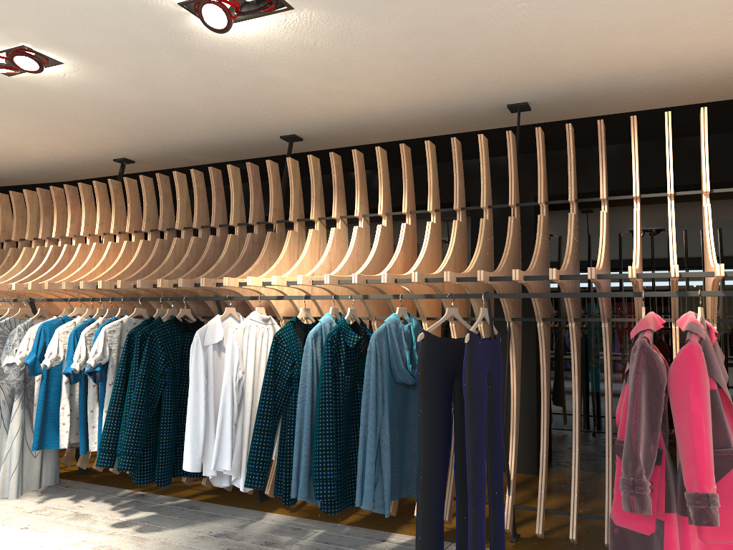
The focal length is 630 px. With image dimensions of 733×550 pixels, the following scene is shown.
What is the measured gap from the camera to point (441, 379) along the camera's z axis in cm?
336

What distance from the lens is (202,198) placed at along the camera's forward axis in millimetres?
5216

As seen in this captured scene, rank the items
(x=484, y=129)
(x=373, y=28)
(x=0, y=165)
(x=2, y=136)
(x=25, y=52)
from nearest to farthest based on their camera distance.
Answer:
1. (x=373, y=28)
2. (x=25, y=52)
3. (x=484, y=129)
4. (x=2, y=136)
5. (x=0, y=165)

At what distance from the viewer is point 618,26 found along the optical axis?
3209 mm

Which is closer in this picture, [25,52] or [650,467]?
[650,467]

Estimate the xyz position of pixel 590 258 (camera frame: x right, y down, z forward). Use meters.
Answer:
(2.11, -0.06, 5.97)

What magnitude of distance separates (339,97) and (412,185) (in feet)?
2.59

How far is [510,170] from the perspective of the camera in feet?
13.3

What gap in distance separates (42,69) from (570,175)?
10.6 feet

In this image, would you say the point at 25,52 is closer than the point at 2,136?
Yes

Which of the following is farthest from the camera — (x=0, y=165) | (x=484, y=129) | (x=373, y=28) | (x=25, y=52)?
(x=0, y=165)

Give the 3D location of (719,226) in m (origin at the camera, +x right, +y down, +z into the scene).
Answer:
(3.08, -0.33, 5.54)

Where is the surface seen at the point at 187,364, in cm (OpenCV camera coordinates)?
(-121, 68, 430)

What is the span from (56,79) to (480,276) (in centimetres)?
293

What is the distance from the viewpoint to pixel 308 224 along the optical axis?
7.35 metres

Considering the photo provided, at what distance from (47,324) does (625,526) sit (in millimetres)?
3862

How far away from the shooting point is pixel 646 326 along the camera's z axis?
288 cm

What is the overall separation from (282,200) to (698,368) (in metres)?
3.20

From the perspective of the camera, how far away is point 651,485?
9.28ft

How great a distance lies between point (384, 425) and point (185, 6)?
234 centimetres

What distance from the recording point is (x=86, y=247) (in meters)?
5.70

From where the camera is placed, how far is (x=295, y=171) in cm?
479

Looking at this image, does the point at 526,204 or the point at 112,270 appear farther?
the point at 112,270
